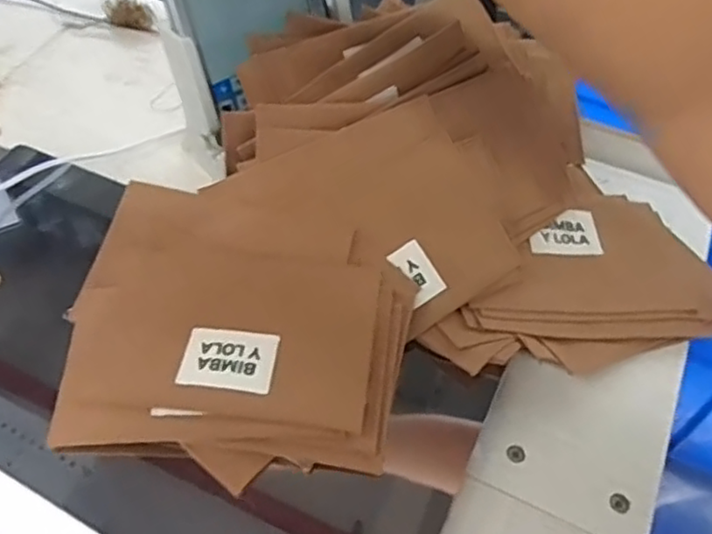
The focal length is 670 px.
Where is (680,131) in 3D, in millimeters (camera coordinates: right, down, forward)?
(138, -57, 285)

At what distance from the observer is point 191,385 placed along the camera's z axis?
419mm

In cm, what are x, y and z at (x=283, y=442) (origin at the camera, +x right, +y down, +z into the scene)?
(-4.4, 10.6, 40.5)

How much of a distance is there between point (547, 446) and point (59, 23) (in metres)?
0.670

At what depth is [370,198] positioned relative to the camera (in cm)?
46.5

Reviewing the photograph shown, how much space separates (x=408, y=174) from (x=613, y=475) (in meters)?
0.240

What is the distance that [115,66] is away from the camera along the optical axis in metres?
0.694

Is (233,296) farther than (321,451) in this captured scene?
Yes

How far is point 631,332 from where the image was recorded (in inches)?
19.26

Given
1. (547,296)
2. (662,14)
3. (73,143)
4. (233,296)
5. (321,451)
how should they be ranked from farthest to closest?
(73,143) > (547,296) > (233,296) > (321,451) > (662,14)

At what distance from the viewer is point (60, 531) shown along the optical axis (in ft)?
1.238

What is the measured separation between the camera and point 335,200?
45.8 cm

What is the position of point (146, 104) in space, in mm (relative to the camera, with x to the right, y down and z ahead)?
(-207, -161, 664)

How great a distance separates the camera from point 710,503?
671 millimetres

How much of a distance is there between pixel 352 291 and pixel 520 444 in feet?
0.490

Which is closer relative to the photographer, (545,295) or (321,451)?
(321,451)

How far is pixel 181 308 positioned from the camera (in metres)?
0.442

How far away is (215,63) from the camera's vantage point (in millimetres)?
530

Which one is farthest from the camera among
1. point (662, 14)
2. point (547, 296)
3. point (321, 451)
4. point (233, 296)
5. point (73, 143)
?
point (73, 143)

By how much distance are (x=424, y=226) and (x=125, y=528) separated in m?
0.266

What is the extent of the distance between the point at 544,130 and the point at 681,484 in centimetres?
40.6

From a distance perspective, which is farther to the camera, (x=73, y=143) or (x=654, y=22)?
(x=73, y=143)

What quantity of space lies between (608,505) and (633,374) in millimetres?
100
